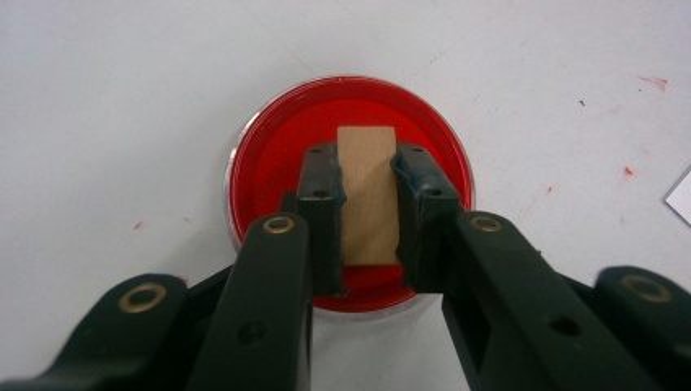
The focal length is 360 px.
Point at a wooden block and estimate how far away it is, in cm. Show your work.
Pixel: (365, 142)
Endpoints: (366, 128), (371, 265)
Size in the image = √((371 − 366)² + (265 − 128)²) = 137 px
Physical size ≈ 3.8 cm
Depth = focal length × physical size / size in the image = 360 × 3.8 / 137 = 10.0 cm
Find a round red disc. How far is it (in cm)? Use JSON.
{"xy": [339, 101], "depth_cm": 11.9}
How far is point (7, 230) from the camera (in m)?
0.112
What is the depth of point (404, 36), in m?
0.140
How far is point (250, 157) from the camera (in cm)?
10.9
